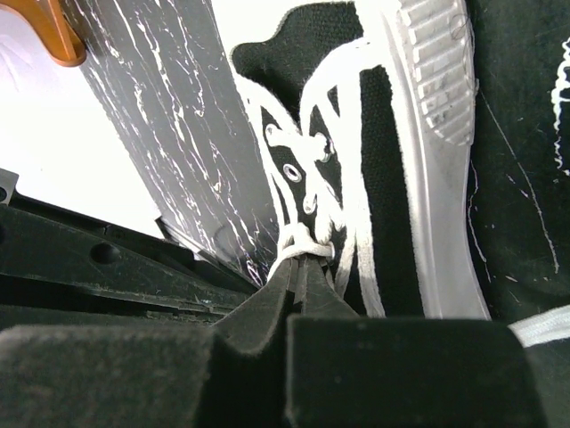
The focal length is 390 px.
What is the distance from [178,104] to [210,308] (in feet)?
0.805

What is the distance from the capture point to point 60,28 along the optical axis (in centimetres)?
47.5

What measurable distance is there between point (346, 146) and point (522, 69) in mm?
54

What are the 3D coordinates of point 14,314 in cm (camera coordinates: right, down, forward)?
(-8.6, 3.2, 13.0)

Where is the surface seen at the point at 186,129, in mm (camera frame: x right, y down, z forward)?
(-89, -77, 364)

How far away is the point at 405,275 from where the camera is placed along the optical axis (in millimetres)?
118

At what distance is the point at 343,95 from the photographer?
0.315 feet

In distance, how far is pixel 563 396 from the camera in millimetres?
148

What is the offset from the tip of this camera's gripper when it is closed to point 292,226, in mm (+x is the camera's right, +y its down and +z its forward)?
(-2, -14, 4)

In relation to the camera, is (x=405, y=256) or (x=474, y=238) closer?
(x=405, y=256)

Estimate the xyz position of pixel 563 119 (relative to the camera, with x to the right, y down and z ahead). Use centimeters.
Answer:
(7.5, -2.6, 9.7)

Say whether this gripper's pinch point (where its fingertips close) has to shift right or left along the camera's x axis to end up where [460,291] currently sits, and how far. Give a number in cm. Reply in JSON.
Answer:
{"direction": "right", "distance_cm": 5.8}

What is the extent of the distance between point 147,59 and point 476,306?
33.2 cm

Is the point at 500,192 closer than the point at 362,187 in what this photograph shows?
No

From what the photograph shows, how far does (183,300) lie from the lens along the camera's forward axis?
0.146 metres

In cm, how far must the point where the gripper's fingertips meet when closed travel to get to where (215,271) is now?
6.3

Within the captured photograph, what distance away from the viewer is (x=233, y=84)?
243 millimetres

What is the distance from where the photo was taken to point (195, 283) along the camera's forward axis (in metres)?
0.148

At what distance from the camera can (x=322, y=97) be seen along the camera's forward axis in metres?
0.100

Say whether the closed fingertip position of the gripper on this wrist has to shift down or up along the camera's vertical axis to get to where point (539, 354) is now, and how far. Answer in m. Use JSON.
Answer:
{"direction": "down", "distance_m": 0.038}

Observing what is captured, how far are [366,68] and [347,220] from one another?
0.140ft

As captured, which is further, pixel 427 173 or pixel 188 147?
pixel 188 147

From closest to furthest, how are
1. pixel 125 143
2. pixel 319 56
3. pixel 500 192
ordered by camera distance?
pixel 319 56 < pixel 500 192 < pixel 125 143

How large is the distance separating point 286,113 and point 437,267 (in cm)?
7.2

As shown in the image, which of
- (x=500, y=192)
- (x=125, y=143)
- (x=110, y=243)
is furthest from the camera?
(x=125, y=143)

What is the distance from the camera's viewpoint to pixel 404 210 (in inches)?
4.32

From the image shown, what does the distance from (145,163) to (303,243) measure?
0.531 m
